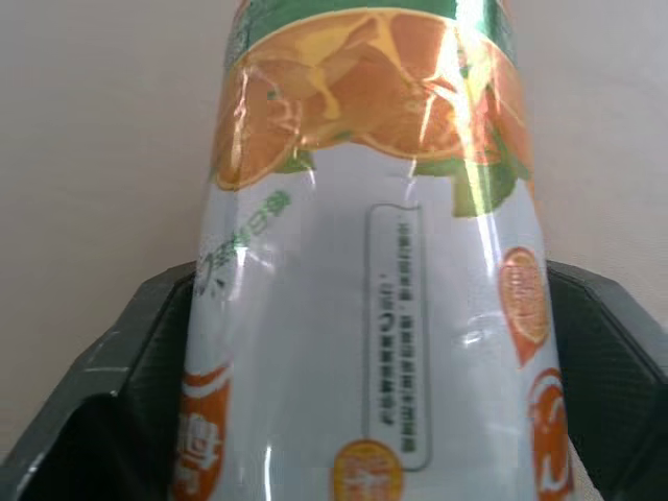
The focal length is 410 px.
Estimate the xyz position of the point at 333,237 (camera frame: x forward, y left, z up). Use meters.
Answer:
(0.060, 0.000, 0.002)

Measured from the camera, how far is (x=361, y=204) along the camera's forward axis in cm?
6.1

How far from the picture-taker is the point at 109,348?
61 mm

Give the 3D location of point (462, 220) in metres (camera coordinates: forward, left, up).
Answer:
(0.061, -0.019, 0.005)

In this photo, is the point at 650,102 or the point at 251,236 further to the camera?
the point at 650,102

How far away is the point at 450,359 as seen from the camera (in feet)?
0.188

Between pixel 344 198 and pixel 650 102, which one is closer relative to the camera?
pixel 344 198

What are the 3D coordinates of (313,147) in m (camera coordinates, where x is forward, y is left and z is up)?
(0.063, 0.003, 0.016)

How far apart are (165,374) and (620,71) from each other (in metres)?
0.145

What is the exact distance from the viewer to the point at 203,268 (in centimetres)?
6.6

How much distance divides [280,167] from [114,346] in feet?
0.120

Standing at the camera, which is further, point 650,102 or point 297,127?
point 650,102

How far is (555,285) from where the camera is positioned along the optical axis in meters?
0.076

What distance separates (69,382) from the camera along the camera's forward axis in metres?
0.057

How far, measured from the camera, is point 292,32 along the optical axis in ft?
0.225

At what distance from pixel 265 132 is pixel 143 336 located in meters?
0.037

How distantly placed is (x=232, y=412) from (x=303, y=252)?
0.082 feet

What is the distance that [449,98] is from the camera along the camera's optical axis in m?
0.064

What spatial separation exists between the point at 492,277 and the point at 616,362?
2.4 centimetres

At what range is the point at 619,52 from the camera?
0.124 meters

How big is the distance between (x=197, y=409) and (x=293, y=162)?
0.040 meters
